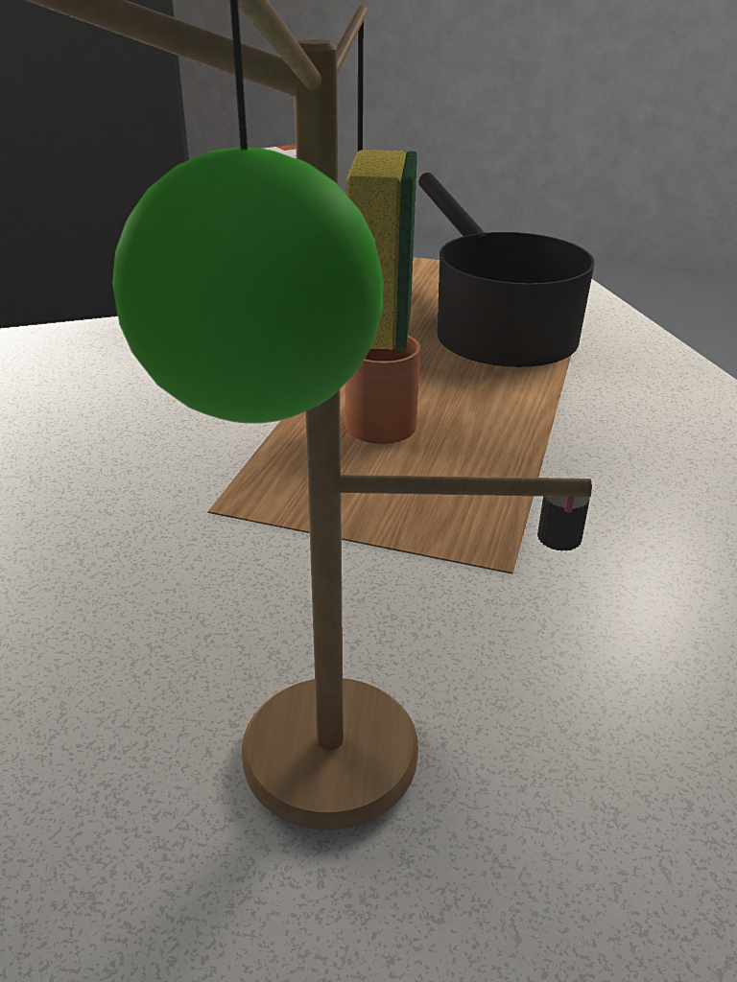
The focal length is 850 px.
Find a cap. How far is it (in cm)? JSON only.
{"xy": [562, 523], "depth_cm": 39.8}
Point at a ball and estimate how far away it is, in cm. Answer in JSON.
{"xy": [248, 285], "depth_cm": 18.3}
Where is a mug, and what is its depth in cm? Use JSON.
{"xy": [384, 395], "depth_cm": 76.8}
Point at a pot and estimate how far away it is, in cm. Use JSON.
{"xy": [508, 308], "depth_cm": 89.3}
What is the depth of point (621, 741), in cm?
51.7
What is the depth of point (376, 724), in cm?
50.8
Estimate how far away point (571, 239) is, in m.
3.37
